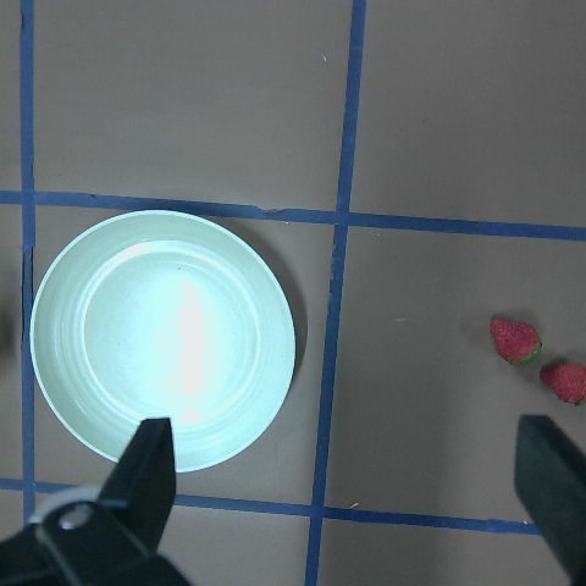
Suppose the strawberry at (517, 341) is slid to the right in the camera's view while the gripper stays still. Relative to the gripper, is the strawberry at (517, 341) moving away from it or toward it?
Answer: away from it
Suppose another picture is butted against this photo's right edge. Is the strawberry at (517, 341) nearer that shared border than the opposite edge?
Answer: yes
